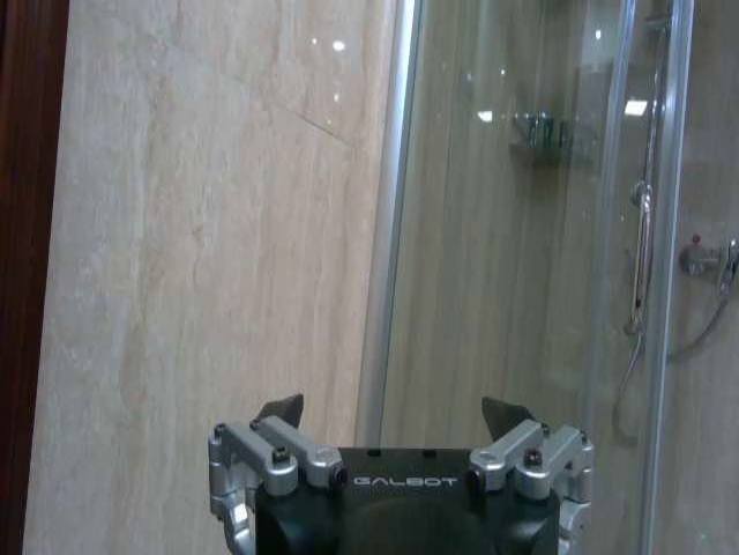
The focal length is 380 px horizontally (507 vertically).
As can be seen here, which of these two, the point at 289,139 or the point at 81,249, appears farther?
the point at 289,139

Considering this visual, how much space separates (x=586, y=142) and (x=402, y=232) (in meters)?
0.325

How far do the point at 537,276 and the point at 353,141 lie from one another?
36.2cm

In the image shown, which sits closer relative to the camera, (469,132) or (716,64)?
(469,132)

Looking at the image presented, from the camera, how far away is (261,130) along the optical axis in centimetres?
55.2

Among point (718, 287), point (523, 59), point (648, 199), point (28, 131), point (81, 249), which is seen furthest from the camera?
point (718, 287)

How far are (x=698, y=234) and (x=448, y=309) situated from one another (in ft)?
2.884

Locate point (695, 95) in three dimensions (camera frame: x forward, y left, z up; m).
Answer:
(1.087, -0.931, 0.400)

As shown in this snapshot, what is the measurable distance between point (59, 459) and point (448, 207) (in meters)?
0.608

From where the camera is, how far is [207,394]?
1.680 ft

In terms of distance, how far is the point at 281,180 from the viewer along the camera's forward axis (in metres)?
0.580

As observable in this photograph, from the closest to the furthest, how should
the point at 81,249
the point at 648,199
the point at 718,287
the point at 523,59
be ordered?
the point at 81,249, the point at 648,199, the point at 523,59, the point at 718,287

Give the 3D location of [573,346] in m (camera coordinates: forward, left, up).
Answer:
(0.551, -0.292, -0.072)

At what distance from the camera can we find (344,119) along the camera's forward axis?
673mm

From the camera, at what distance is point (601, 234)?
54.3 centimetres

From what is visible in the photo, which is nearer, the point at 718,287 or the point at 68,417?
the point at 68,417

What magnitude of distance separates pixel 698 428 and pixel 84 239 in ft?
4.577

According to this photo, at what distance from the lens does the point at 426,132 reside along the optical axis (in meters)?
0.732

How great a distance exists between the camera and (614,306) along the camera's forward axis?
527 mm

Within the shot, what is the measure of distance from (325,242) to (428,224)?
20.0 cm

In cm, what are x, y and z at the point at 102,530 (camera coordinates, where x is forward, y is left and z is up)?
(43.2, 31.2, -21.5)

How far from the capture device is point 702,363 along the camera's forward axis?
1.035 m

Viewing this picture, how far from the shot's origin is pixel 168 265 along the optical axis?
0.467 m
